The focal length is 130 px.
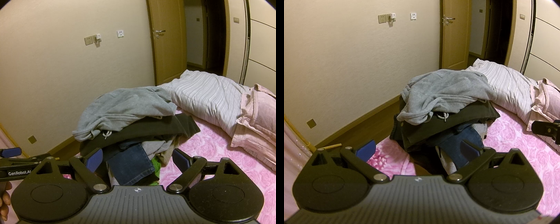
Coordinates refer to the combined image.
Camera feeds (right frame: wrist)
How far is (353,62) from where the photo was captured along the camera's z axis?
3.294 feet

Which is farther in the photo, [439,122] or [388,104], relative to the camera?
[388,104]

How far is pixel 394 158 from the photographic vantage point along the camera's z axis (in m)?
0.54

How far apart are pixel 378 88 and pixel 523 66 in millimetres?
2180

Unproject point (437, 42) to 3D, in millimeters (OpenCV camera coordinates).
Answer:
(243, -967, 1563)

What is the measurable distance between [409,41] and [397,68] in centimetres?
34.4

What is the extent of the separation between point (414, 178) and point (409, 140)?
363mm

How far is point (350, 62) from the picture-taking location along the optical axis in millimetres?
983

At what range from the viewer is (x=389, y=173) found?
1.607ft

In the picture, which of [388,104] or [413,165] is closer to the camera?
[413,165]

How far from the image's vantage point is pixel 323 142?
1.14m

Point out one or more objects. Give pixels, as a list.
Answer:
- pink bedspread [517, 146]

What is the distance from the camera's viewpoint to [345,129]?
1301mm

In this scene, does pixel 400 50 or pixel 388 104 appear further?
pixel 388 104

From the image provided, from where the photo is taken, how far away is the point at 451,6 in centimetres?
128.5

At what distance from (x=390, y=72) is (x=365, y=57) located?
0.36 meters

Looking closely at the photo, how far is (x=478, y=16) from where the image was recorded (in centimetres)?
196.0

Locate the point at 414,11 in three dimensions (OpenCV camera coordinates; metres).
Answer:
(-0.053, -1.110, 1.082)
